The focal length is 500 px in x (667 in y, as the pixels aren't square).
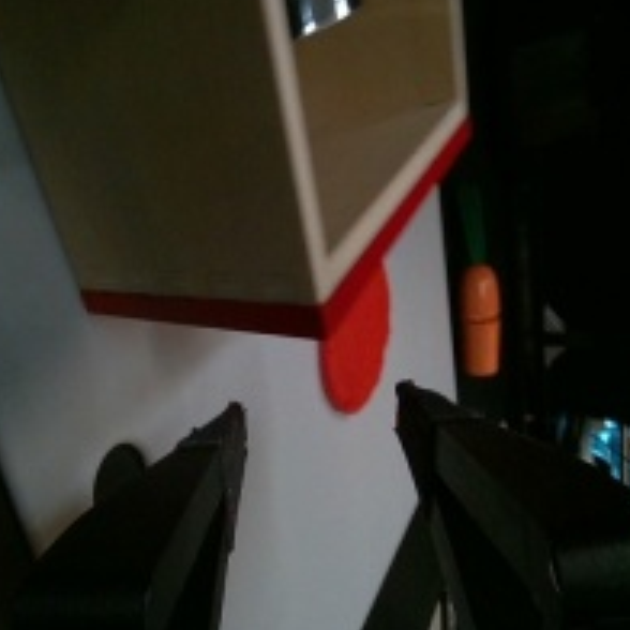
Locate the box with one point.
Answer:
(255, 101)

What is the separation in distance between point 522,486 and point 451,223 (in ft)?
1.061

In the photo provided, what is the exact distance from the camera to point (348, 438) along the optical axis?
0.263 meters

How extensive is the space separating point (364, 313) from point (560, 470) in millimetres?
185

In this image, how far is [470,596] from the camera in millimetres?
107

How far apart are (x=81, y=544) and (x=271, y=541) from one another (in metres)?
0.141

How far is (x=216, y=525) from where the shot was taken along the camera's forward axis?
0.117 metres

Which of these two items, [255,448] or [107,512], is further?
[255,448]

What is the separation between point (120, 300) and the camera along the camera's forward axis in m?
0.133

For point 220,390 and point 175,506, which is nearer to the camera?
point 175,506

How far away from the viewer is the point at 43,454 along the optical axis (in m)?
0.131

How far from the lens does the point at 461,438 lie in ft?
0.351

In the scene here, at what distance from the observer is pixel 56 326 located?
0.135 meters

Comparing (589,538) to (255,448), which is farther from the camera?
(255,448)

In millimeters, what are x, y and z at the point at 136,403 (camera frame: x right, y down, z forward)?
(-56, 21, 156)

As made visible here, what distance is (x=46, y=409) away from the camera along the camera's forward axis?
5.20 inches

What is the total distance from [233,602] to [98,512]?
120 mm

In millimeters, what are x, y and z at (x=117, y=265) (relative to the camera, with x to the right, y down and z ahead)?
(-51, -10, 128)
